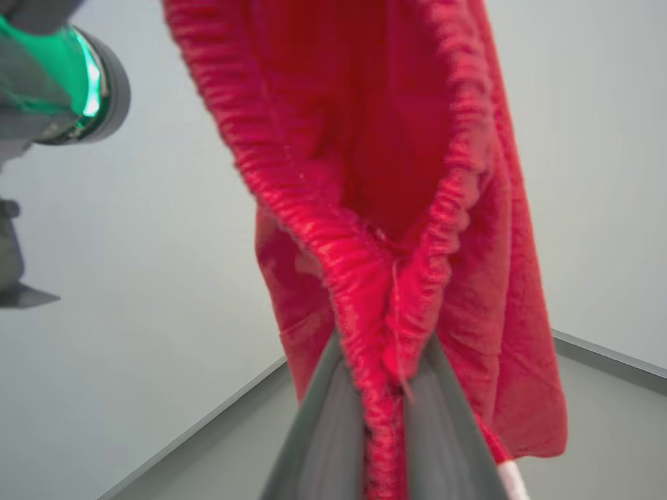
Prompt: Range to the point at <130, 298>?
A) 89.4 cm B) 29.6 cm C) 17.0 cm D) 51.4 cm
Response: D

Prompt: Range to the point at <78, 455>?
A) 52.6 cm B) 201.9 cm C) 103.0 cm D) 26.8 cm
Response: A

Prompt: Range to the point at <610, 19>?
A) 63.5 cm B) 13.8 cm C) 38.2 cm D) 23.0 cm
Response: C

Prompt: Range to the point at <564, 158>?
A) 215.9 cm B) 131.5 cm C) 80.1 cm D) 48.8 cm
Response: D

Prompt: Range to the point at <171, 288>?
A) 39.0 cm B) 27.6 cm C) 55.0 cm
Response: C

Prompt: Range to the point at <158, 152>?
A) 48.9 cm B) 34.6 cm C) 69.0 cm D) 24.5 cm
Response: A

